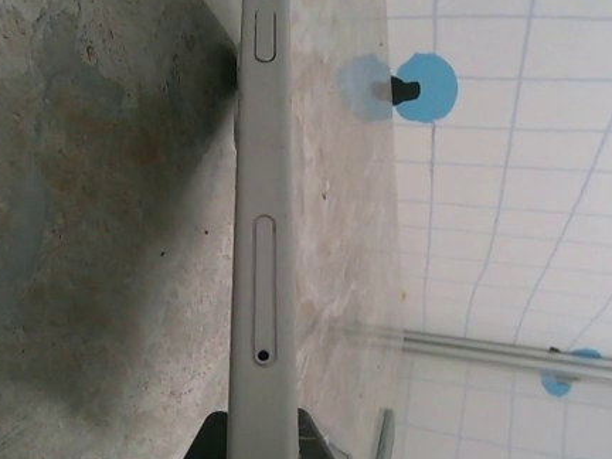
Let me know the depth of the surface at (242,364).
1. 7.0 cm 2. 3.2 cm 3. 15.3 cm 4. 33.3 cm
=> 1. 7.0 cm
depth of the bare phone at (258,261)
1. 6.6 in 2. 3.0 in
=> 2. 3.0 in
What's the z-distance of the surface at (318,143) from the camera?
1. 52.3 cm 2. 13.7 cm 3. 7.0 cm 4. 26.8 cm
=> 4. 26.8 cm
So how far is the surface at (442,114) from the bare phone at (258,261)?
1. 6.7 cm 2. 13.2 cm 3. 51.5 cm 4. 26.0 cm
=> 3. 51.5 cm
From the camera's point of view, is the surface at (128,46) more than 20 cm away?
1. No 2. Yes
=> 1. No
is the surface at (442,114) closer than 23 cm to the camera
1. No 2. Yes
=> 1. No
